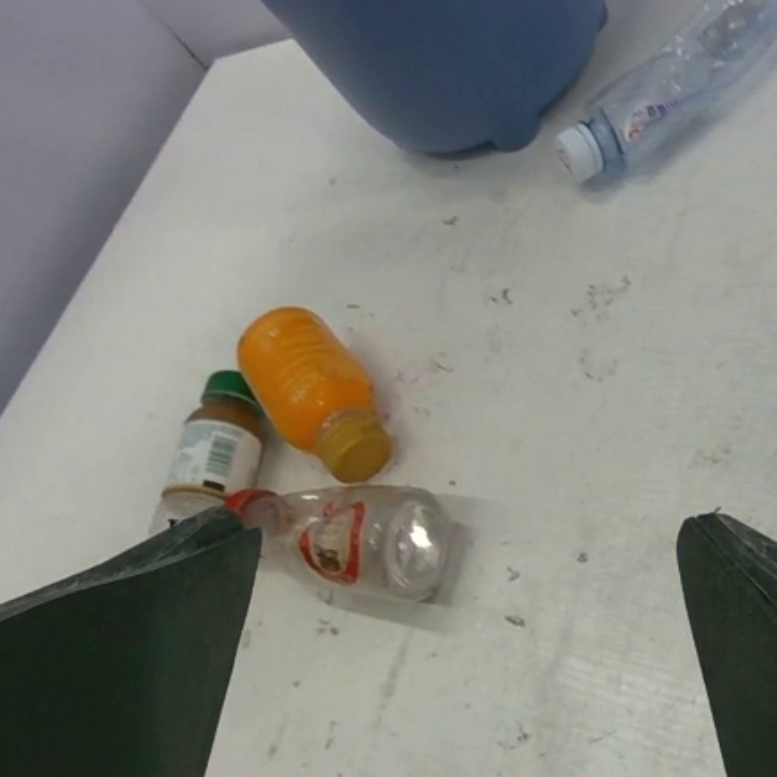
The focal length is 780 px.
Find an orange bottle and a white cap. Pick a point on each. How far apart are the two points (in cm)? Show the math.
Orange bottle: pixel (303, 371), depth: about 45.6 cm
White cap: pixel (577, 147), depth: about 46.7 cm
Offset in the image plane: about 21.1 cm
Depth offset = 46.7 - 45.6 = 1.1 cm
Total distance = sqrt(offset in the image plane^2 + depth offset^2) = sqrt(21.1^2 + 1.1^2) = 21.1 cm
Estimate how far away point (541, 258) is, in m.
0.492
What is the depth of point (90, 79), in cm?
81.8
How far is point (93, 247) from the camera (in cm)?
83.9
